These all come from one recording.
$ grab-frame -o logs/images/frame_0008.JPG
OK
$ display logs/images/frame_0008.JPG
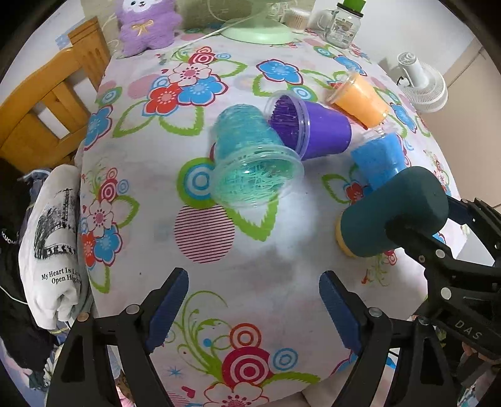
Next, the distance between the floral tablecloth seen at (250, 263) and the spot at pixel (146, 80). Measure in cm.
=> 32.1
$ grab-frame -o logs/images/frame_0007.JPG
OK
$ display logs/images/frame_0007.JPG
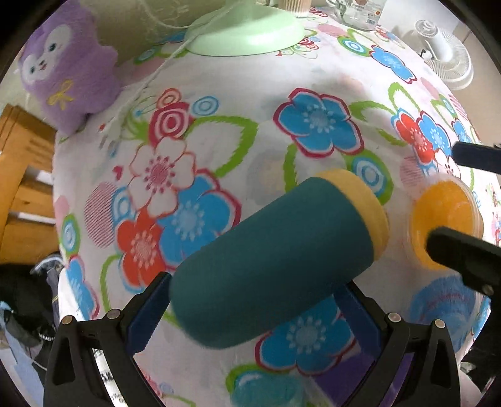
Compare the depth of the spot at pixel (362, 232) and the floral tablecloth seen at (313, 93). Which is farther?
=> floral tablecloth seen at (313, 93)
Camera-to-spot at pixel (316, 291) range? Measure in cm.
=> 7.8
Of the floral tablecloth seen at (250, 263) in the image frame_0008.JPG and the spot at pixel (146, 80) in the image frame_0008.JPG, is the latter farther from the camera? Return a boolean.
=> true
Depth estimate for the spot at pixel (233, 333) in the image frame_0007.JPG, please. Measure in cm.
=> 8.0
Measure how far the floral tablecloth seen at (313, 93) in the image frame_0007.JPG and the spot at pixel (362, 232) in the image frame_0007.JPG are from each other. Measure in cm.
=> 15.1
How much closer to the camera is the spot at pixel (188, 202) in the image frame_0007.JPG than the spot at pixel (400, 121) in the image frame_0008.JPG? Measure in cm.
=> 12.5
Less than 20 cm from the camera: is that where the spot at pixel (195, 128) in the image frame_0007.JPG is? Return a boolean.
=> true
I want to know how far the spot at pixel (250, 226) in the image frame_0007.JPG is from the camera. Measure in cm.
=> 8.4
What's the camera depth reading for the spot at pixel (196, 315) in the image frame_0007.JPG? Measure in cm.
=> 7.6
